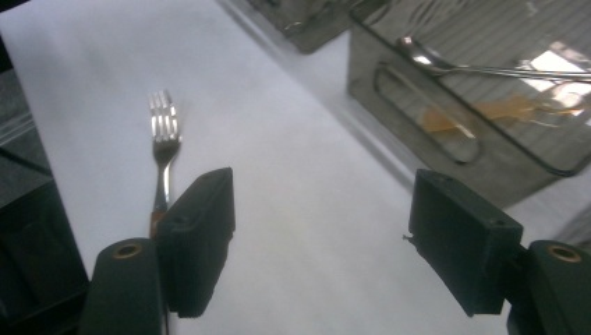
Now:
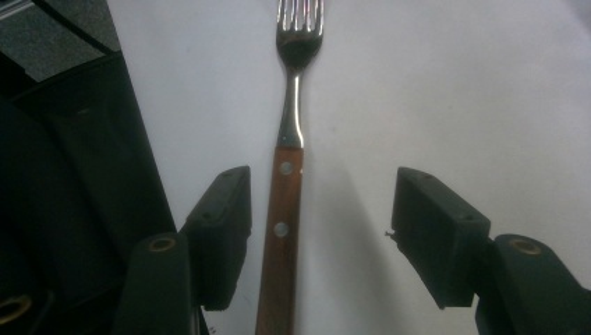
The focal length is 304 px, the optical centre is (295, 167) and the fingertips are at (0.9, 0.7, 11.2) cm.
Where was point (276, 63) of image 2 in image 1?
[153, 163]
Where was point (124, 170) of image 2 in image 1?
[59, 262]
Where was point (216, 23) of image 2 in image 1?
[115, 146]
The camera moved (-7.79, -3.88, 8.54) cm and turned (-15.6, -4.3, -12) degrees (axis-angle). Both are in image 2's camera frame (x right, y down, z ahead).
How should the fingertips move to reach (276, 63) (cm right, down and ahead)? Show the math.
Same point in image 1: (153, 163)
Lens distortion: small
Corrected for the turn = (153, 163) rotated by (15.6, 4.3, 12) degrees = (186, 51)
Disparity in x = 186 - 276 = -90 px
Pixels from centre = 186 - 295 = -109 px
Depth = (focal length · move right - pixels from centre · move ahead) / disparity = (304 · (-7.79) - (-109) · 8.54) / (-90) = (-2368.16 - (-930.86)) / (-90) = -1437.3 / (-90) = 16.0 cm
Right of the camera = (x - centre x) · depth / focal length = (276 - 295) · 16.0 / 304 = -1.0 cm
Down from the camera = (y - centre y) · depth / focal length = (63 - 167) · 16.0 / 304 = -5.5 cm
From the fingertips = (right, down, depth) - fingertips = (-1.0, -5.5, 16.0) - (0.9, 0.7, 11.2) = (-1.9, -6.2, 4.8) cm
If I closed now, would that point be between the fingertips? no
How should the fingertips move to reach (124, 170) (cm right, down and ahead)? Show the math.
Same point in image 1: (59, 262)
Lens distortion: small
Corrected for the turn = (59, 262) rotated by (15.6, 4.3, 12) degrees = (94, 130)
Disparity in y = 130 - 170 = -40 px
Pixels from centre = 130 - 167 = -37 px
Depth = (focal length · move down - pixels from centre · move ahead) / disparity = (304 · (-3.88) - (-37) · 8.54) / (-40) = (-1179.52 - (-315.98)) / (-40) = -863.54 / (-40) = 21.6 cm
Right of the camera = (x - centre x) · depth / focal length = (124 - 295) · 21.6 / 304 = -12.2 cm
Down from the camera = (y - centre y) · depth / focal length = (170 - 167) · 21.6 / 304 = 0.2 cm
From the fingertips = (right, down, depth) - fingertips = (-12.2, 0.2, 21.6) - (0.9, 0.7, 11.2) = (-13.1, -0.5, 10.4) cm
If I closed now, would that point be between the fingertips? no
